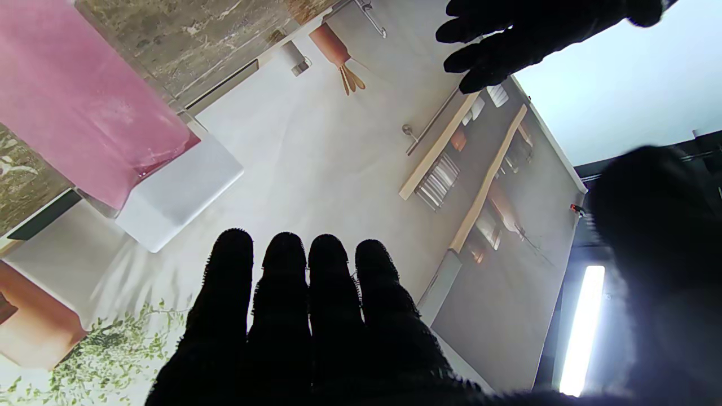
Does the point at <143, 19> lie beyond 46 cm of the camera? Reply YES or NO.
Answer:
NO
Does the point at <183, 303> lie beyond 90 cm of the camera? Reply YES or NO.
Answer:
NO
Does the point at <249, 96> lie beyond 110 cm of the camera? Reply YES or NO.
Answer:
NO
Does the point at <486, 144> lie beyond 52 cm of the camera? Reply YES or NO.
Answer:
YES
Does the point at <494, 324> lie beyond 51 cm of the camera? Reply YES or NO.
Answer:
YES
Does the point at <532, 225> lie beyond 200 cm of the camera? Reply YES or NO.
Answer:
NO
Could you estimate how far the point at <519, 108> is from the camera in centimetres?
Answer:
109.2 cm
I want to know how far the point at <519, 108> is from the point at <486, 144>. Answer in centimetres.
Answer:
26.8 cm
